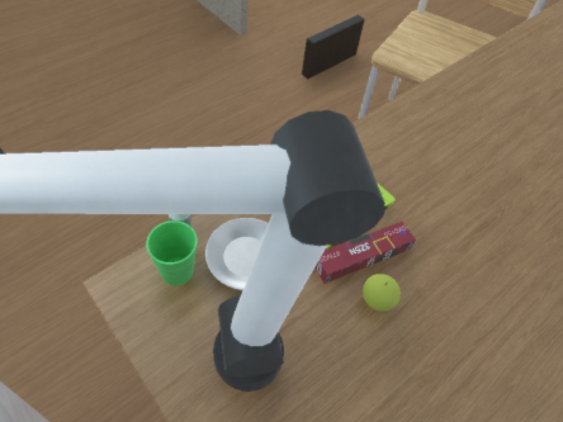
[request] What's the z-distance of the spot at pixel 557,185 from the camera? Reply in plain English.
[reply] It's roughly 109.6 centimeters from the lens.
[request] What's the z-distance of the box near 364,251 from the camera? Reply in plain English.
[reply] It's roughly 91.5 centimeters from the lens.
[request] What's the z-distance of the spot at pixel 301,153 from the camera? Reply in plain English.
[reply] It's roughly 42.6 centimeters from the lens.
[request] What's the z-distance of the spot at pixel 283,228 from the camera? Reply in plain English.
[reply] It's roughly 48.6 centimeters from the lens.
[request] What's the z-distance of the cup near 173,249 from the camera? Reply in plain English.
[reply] It's roughly 89.0 centimeters from the lens.
